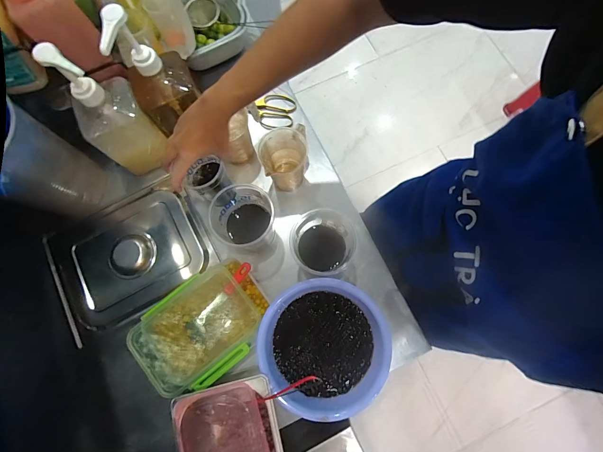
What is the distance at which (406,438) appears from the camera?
119.5 centimetres

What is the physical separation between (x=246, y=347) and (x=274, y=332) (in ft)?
0.182

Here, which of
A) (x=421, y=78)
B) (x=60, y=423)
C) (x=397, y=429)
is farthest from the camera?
(x=421, y=78)

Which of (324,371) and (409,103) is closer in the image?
(324,371)

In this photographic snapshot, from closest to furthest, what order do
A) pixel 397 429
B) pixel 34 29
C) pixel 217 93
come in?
pixel 217 93
pixel 34 29
pixel 397 429

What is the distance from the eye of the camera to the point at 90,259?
629 mm

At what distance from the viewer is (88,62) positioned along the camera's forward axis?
1.746ft

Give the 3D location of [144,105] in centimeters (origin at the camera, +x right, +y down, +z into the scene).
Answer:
(-30.3, -23.2, 59.0)

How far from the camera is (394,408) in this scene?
4.084 feet

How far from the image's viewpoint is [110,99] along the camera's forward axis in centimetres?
53.5

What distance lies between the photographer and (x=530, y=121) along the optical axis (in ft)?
0.904

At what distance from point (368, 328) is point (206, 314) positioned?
0.291 m

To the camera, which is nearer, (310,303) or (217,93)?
(217,93)

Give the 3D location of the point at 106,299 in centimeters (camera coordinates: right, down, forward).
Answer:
(-38.9, 14.6, 61.2)

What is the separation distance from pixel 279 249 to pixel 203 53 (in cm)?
46.0

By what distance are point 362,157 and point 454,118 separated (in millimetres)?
490

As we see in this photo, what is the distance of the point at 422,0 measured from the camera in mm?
266

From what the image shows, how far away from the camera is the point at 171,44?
634 mm

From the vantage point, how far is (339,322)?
0.569 metres

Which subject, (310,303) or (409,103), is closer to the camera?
(310,303)

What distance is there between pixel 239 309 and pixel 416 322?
33.9cm

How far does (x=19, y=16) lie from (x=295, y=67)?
41.1 cm

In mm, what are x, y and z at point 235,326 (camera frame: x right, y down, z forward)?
(-117, 179, 545)
